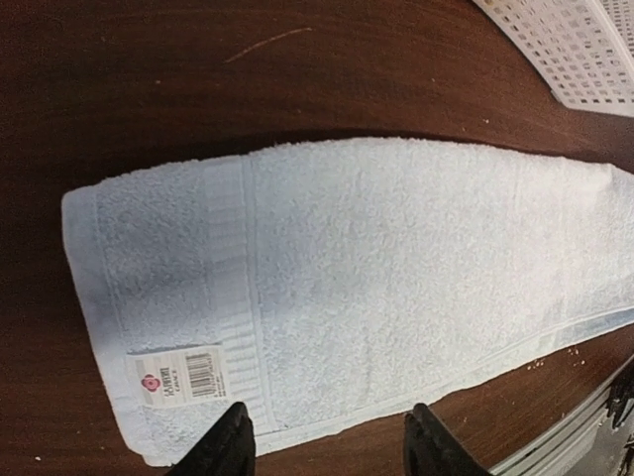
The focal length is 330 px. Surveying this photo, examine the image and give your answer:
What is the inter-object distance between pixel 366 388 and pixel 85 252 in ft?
0.556

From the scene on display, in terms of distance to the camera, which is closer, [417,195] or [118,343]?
[118,343]

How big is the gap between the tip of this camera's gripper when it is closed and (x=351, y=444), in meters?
0.126

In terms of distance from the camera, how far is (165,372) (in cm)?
14.5

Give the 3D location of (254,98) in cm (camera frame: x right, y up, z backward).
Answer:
(-3.7, 7.8, -15.9)

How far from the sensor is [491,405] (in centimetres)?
24.0

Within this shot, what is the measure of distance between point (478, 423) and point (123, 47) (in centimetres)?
36.4

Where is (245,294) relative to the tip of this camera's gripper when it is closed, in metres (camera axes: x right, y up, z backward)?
(-0.040, 0.031, -0.065)

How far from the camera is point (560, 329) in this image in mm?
267

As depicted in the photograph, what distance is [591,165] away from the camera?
0.265 metres

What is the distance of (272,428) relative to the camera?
0.168 meters

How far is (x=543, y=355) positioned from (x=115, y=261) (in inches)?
13.58

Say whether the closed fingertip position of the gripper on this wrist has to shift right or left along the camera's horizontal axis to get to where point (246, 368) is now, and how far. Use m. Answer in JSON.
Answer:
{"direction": "left", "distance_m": 0.041}

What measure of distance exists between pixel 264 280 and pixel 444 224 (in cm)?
11.5

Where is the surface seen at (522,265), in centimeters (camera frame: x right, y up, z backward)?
(15.6, -1.4, -23.2)

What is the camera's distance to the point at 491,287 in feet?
0.718

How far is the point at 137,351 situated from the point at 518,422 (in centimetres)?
33.1

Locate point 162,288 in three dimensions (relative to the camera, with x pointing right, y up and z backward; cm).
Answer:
(-7.6, -1.9, -14.3)

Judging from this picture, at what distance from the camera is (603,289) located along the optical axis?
296 mm

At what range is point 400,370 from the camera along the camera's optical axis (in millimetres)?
195

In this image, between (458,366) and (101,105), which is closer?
(101,105)

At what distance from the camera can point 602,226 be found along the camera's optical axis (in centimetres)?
28.5

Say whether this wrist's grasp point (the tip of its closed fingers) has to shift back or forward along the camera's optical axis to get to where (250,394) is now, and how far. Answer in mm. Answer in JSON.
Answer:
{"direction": "forward", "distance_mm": 68}

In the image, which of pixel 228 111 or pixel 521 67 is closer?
pixel 228 111

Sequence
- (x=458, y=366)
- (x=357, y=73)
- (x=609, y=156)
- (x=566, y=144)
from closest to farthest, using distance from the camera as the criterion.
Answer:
(x=357, y=73) → (x=458, y=366) → (x=566, y=144) → (x=609, y=156)

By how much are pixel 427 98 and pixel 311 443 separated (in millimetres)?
232

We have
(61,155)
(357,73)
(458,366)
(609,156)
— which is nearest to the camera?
(61,155)
